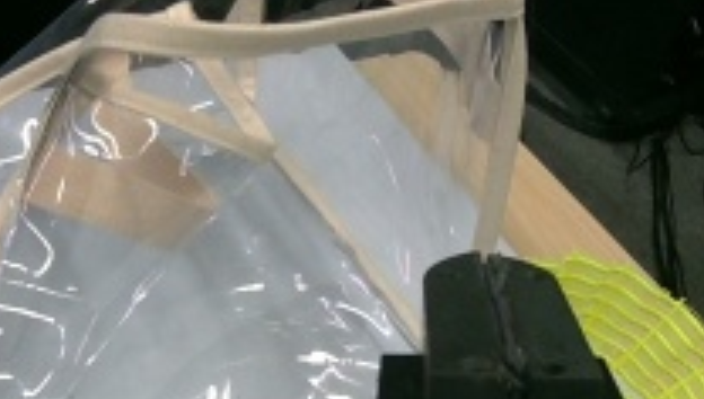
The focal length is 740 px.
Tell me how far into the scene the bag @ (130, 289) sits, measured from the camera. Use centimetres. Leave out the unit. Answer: 38.3
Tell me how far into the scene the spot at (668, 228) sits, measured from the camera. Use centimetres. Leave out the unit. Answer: 145.8
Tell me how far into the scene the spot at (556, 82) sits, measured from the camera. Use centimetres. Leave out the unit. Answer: 171.1
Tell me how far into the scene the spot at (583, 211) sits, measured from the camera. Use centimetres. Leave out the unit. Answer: 51.8
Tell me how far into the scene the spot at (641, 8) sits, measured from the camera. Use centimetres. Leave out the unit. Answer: 150.5
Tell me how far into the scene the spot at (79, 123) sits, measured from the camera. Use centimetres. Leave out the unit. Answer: 29.8
